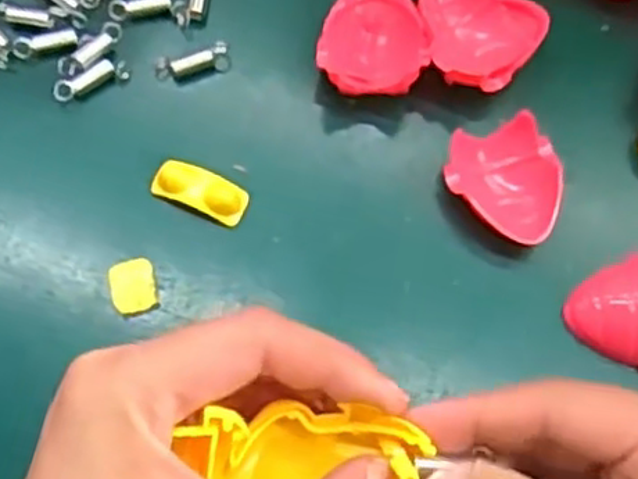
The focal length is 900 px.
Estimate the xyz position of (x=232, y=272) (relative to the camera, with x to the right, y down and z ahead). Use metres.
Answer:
(-0.030, 0.011, 0.307)

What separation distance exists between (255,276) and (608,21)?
0.173 metres

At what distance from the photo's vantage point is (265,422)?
0.762 ft

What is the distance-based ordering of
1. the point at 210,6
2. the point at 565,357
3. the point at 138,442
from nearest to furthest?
the point at 138,442, the point at 565,357, the point at 210,6

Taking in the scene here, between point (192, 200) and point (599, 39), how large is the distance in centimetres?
17.1

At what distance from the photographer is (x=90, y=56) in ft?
1.074

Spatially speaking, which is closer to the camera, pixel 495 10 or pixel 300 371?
pixel 300 371

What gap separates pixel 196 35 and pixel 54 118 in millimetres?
61

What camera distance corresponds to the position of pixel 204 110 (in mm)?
331

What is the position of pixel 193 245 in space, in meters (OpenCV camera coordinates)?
(-0.043, 0.002, 0.310)

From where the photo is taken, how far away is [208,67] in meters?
0.337

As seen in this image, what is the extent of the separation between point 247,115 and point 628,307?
15.1cm

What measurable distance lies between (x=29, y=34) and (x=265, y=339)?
0.585ft

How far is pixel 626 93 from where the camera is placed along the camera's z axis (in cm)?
33.9

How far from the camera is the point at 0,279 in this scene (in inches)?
12.07

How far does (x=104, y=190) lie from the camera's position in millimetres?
315

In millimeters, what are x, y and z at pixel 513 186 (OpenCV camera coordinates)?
(69, -19, 313)

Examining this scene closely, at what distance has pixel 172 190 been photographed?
1.023 feet

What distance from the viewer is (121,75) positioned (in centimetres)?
32.9

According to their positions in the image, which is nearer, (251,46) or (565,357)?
(565,357)

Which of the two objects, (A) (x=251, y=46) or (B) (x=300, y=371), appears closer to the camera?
(B) (x=300, y=371)

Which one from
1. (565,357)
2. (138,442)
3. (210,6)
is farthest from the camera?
(210,6)
